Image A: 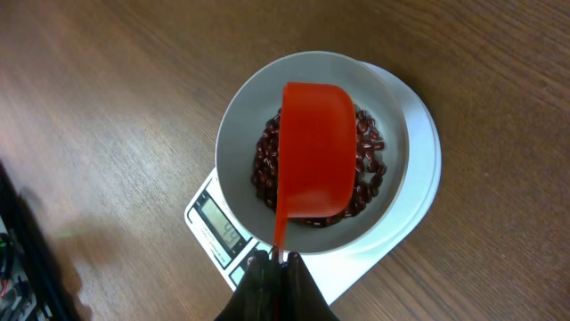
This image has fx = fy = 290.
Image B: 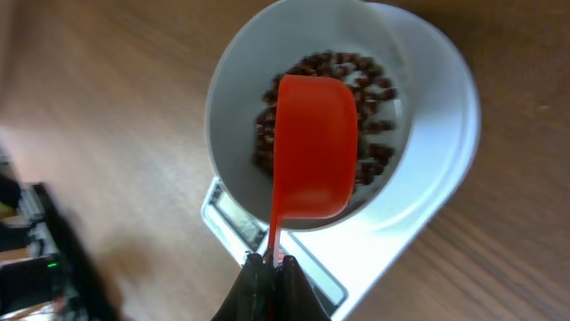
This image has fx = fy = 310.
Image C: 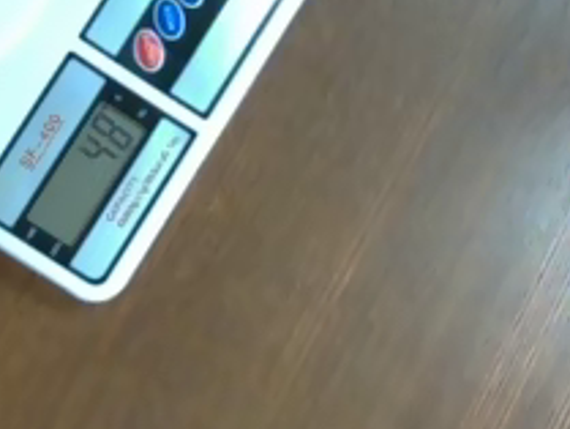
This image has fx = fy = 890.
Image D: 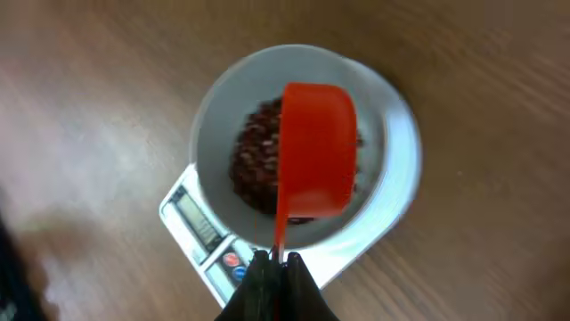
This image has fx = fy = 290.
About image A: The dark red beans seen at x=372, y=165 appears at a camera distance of 19 cm.
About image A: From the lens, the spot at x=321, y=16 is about 27 cm away.
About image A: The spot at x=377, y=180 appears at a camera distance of 19 cm.
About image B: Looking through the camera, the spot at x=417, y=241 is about 20 cm away.
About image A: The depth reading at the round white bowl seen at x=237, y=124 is 20 cm.
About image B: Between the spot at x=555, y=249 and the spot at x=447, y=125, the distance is 9 cm.
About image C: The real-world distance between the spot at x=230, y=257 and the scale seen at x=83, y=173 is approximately 7 cm.
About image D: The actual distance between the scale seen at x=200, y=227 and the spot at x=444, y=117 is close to 22 cm.
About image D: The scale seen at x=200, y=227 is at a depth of 26 cm.
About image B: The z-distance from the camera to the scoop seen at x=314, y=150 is 10 cm.
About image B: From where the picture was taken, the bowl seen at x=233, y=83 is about 19 cm away.
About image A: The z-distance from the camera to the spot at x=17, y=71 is 49 cm.
